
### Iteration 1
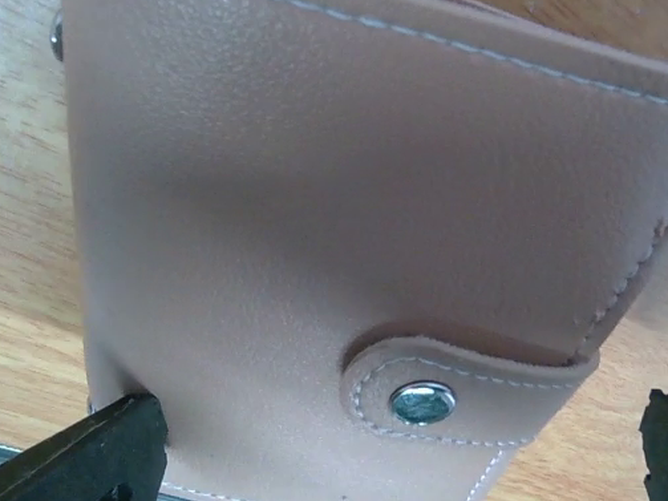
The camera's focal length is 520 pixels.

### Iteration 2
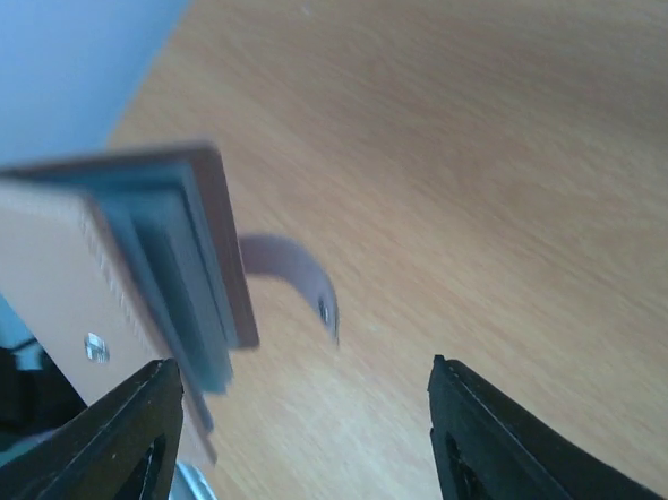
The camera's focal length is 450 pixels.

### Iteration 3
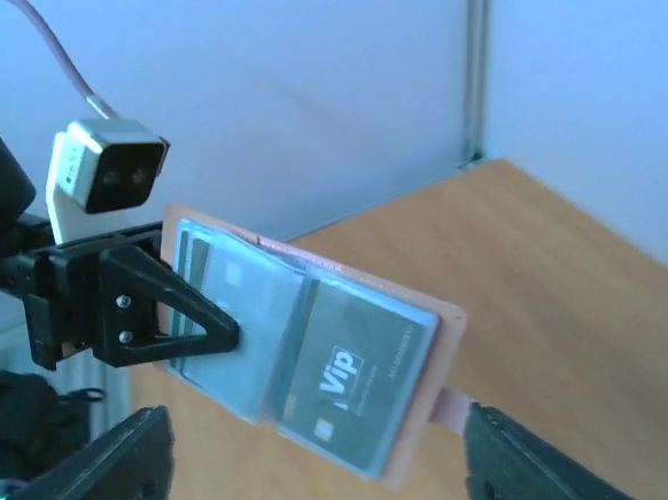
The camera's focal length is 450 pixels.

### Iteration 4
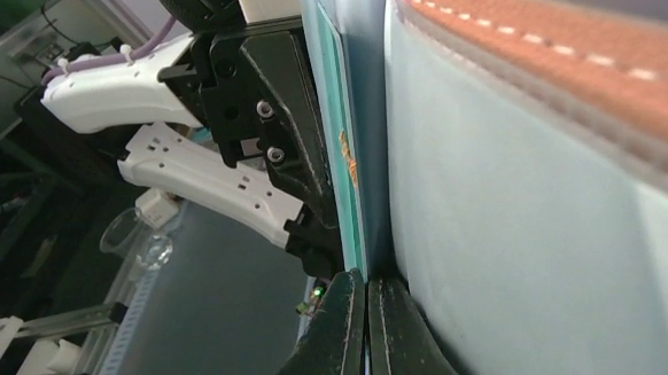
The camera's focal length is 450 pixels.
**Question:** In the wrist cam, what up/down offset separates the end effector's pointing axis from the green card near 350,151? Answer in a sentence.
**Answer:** For the arm to point straight at the green card near 350,151, its up/down shift in the gripper's own frame is 2.7 cm up.

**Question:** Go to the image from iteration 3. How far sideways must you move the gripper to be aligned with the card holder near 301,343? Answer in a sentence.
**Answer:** The horizontal offset in the image from the tool tip to the card holder near 301,343 is 0.9 cm left.

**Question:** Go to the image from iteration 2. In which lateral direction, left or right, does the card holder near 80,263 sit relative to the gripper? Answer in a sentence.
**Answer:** For alignment with the card holder near 80,263, the direction of travel is left.

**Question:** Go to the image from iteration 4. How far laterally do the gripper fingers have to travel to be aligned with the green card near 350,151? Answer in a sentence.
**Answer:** Relative to the jaws, the side-to-side position of the green card near 350,151 is 0.4 cm left.

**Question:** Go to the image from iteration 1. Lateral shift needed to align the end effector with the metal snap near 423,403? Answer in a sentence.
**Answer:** For the fingers to line up with the metal snap near 423,403, the hand should shift 0.3 cm right.

